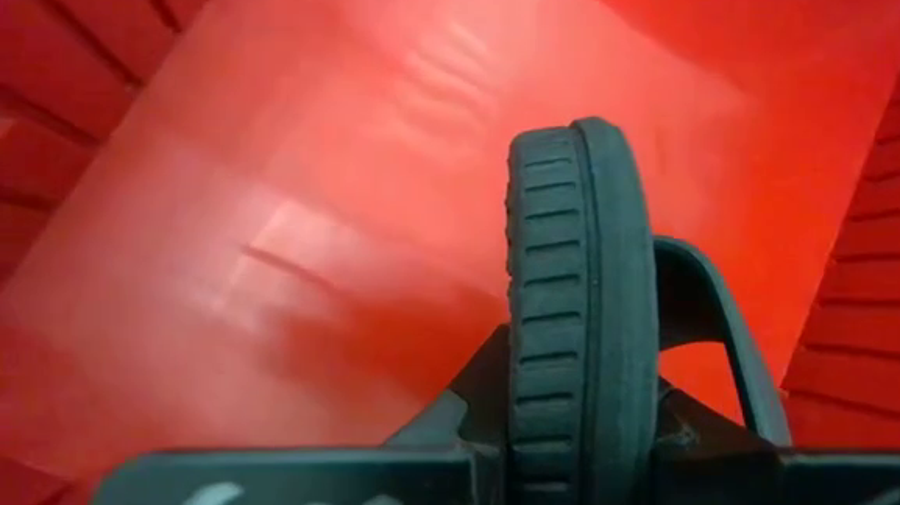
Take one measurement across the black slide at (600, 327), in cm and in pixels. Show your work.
Real size ≈ 2.0 cm
Edge pixels: (511, 328), (657, 327)
Size in pixels = sqrt((657 - 511)^2 + (328 - 327)^2) = 146 px
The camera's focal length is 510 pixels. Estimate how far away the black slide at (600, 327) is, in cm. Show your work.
Depth = focal length * real size / size in pixels = 510 * 2.0 / 146 = 7.0 cm
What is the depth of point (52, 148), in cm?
19.6
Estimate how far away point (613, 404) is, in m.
0.065
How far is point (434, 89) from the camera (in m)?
0.271
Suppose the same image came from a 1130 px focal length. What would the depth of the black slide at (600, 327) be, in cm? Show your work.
Depth = focal length * real size / size in pixels = 1130 * 2.0 / 146 = 15.5 cm
